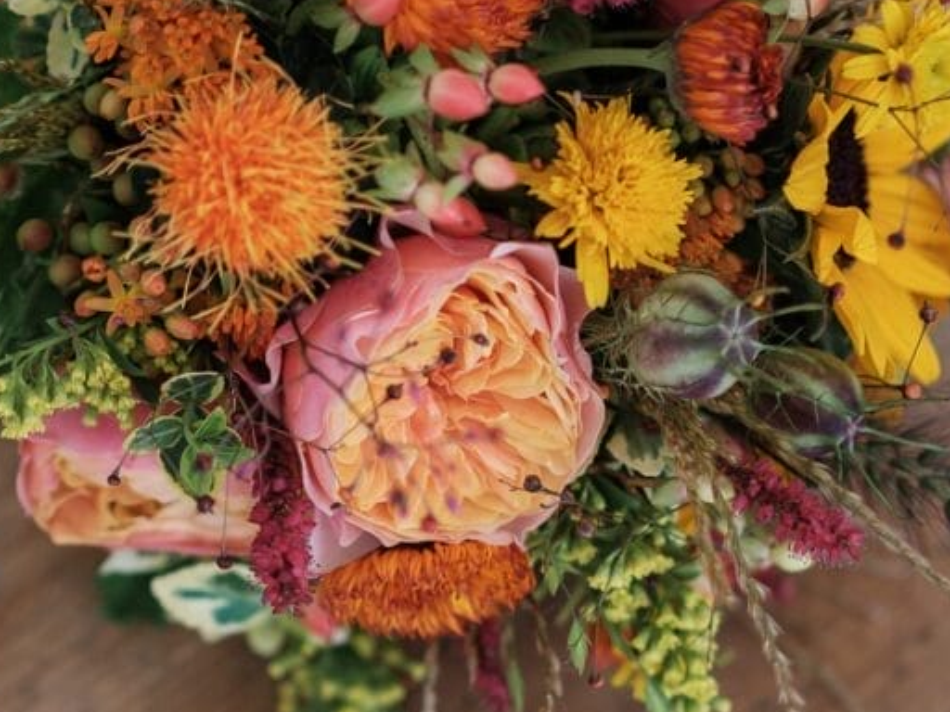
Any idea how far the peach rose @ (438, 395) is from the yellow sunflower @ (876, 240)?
11 cm
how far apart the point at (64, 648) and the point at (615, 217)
26 cm
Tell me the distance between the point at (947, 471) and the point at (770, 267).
7 cm
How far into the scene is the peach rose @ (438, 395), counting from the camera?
41 cm
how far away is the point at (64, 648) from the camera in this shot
57 cm
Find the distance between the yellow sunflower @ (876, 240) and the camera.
42 cm
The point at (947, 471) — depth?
43 cm
